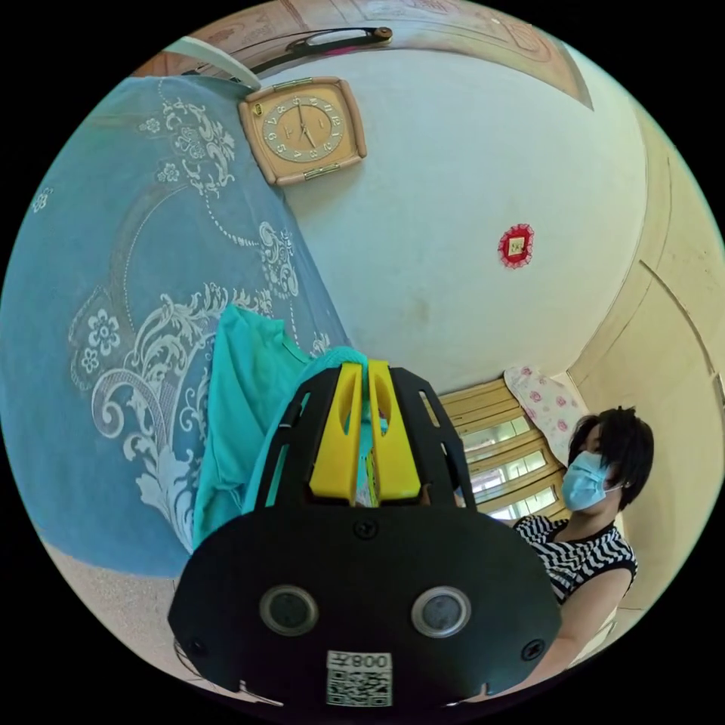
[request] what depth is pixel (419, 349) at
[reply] approx. 1608 millimetres
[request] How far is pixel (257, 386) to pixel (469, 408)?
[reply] approx. 2192 millimetres
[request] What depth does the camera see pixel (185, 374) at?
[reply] approx. 209 millimetres
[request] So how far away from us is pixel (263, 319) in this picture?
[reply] approx. 414 millimetres
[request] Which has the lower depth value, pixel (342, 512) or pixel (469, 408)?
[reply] pixel (342, 512)
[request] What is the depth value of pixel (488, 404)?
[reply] approx. 2015 millimetres
